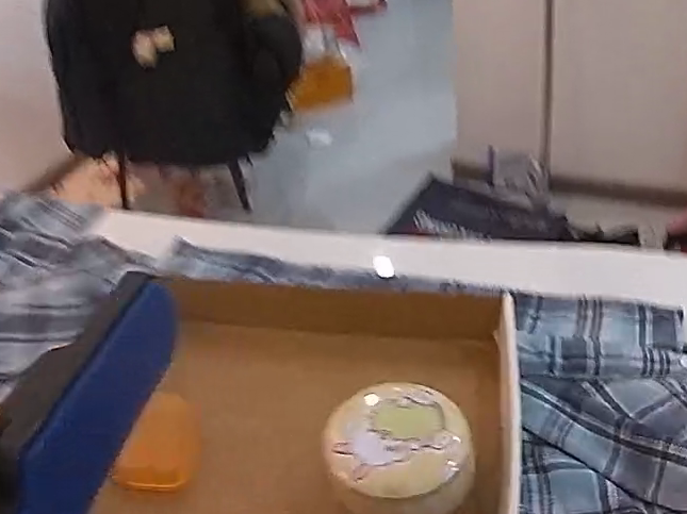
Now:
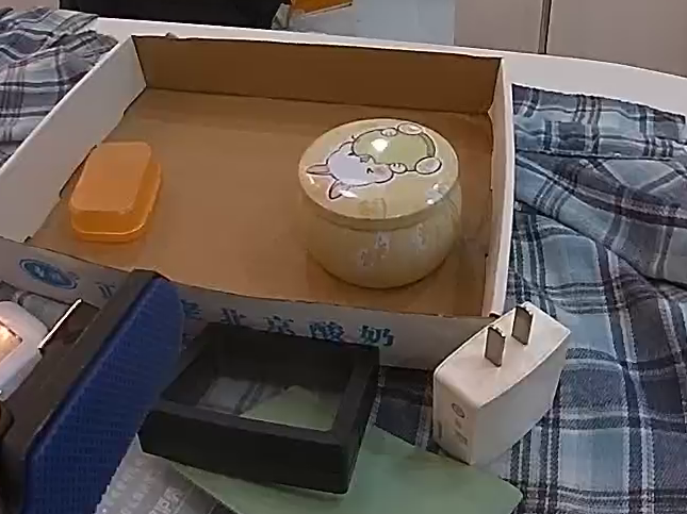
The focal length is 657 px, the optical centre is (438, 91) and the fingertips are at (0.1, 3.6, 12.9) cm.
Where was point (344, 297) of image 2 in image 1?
out of view
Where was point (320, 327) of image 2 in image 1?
out of view
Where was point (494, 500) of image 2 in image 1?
out of view
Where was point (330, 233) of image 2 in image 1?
[359, 501]
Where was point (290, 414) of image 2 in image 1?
out of view
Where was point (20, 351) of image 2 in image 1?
out of view
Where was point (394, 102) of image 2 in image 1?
[405, 332]
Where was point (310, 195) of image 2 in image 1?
[338, 472]
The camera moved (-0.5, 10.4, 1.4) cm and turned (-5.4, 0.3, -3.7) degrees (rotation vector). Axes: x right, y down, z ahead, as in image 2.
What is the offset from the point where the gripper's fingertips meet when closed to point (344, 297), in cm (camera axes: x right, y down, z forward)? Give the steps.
Same point in image 1: out of view, so can't triangulate
Depth ≈ 27.2 cm
Right of the camera ≈ -4.1 cm
Down from the camera ≈ 8.9 cm
From the fingertips = (right, down, depth) - fingertips = (-4.1, 8.9, 27.2) - (0.1, 3.6, 12.9) = (-4.2, 5.3, 14.3) cm
Is that point where the fingertips would close? no
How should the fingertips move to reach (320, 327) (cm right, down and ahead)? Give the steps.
Same point in image 1: out of view, so can't triangulate
Depth ≈ 22.8 cm
Right of the camera ≈ -4.4 cm
Down from the camera ≈ 8.7 cm
From the fingertips = (right, down, depth) - fingertips = (-4.4, 8.7, 22.8) - (0.1, 3.6, 12.9) = (-4.5, 5.1, 9.9) cm
Is that point where the fingertips would close? no
